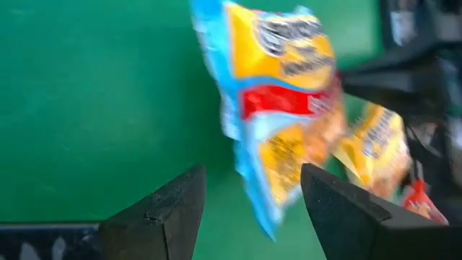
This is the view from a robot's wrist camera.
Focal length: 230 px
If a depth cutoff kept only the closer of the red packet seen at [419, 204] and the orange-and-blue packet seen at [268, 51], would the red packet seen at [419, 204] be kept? No
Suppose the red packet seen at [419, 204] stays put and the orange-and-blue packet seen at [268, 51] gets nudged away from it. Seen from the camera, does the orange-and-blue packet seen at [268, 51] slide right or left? Left
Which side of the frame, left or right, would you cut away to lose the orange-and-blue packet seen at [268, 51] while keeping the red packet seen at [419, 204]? Left
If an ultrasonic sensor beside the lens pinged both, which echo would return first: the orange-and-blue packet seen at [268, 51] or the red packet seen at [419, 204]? The orange-and-blue packet
